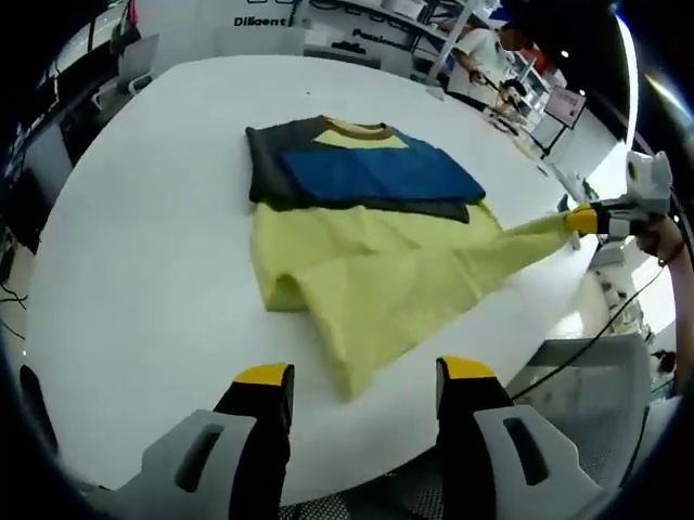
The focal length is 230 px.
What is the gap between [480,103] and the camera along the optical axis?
1099 mm

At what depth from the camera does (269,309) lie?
15.7 cm

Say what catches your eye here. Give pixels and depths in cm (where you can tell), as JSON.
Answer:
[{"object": "tabletop", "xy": [141, 249]}, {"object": "shirt", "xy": [369, 233], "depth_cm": 22.0}]

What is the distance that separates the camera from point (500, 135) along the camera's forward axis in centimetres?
88.1

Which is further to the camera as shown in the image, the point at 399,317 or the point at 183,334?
the point at 399,317

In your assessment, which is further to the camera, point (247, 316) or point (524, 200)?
point (524, 200)

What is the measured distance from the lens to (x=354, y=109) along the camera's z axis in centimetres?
39.4

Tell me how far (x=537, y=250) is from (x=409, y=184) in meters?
0.190

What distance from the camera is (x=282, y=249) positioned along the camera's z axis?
0.184 meters

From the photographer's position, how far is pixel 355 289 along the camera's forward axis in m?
0.179

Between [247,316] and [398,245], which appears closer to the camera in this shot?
[247,316]

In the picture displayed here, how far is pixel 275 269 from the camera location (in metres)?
0.174

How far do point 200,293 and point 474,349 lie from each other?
0.244m

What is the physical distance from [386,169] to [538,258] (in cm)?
23.4

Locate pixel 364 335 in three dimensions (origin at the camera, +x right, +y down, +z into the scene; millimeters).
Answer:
(9, 56, 166)

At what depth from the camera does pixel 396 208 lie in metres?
0.251

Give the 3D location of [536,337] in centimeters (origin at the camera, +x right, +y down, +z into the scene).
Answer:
(24.6, 10.4, 22.1)

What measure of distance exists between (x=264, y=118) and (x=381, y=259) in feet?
0.954
